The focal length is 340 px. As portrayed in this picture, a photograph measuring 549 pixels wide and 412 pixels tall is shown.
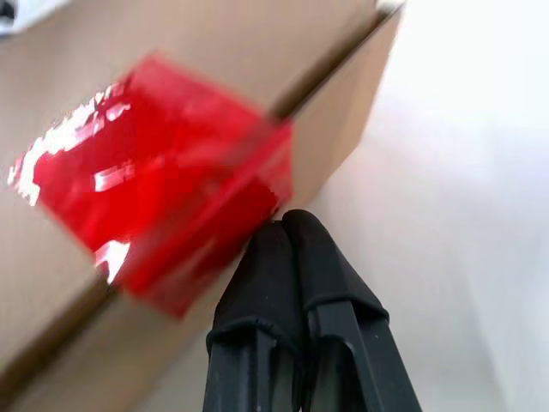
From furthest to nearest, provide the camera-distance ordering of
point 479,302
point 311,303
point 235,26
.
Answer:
point 479,302 → point 235,26 → point 311,303

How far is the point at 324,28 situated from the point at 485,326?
0.335 feet

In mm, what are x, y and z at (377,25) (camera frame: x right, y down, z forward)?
(28, -45, 86)

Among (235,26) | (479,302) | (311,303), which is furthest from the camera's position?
(479,302)

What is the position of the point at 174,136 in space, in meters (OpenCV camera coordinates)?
(-0.019, -0.013, 0.069)

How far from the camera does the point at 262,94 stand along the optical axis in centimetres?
7.3

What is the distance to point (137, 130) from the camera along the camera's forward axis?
70 millimetres

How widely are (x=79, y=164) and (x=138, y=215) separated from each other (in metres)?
0.019

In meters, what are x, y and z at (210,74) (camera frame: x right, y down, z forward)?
(-0.013, -0.029, 0.077)

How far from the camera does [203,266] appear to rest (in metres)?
0.074

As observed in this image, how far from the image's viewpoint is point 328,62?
0.258ft

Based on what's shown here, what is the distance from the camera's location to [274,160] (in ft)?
0.235

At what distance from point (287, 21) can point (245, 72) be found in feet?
0.062

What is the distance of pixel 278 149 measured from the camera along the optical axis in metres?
0.071

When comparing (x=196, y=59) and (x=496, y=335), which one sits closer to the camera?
(x=196, y=59)

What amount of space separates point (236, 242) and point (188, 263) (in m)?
0.013

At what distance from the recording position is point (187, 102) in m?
0.071

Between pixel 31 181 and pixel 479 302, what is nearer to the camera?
pixel 31 181

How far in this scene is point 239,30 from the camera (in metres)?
0.082

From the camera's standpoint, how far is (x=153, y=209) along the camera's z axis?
0.064 m

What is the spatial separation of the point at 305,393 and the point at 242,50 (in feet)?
0.242

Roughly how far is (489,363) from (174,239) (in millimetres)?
102
